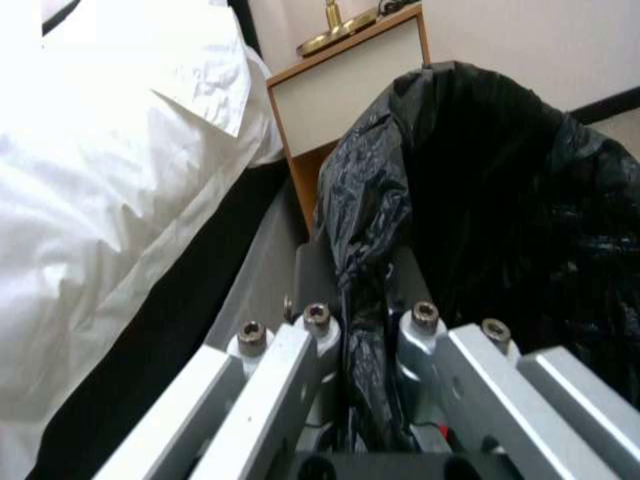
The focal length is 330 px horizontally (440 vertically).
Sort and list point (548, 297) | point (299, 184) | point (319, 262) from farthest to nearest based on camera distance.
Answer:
point (299, 184), point (548, 297), point (319, 262)

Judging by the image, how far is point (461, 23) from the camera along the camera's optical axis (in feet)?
3.159

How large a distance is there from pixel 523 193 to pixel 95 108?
0.477 meters

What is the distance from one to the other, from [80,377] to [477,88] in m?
0.395

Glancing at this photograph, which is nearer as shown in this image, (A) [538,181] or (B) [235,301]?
(A) [538,181]

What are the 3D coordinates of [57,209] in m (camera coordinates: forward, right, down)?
(0.322, -0.264, -0.022)

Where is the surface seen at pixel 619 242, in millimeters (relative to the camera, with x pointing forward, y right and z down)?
(180, 169, 2)

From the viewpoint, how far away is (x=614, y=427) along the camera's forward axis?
61 millimetres

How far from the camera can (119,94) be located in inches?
17.99

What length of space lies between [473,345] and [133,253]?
1.363 feet

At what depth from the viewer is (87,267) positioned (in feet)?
1.093

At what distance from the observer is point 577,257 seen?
0.193 m

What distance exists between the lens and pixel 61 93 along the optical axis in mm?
384

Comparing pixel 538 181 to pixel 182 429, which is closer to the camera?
pixel 182 429

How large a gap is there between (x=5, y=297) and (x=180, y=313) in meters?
0.259

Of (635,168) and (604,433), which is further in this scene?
(635,168)

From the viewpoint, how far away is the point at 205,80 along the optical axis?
1.798ft

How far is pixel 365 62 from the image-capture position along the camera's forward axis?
0.758 m

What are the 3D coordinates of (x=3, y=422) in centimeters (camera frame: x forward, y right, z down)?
(25.2, -24.8, 10.9)

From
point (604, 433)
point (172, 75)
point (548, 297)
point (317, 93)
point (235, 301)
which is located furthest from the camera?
point (317, 93)

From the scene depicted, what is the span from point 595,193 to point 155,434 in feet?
0.750

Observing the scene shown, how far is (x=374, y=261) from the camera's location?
0.354 feet

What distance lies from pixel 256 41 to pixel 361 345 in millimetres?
1139
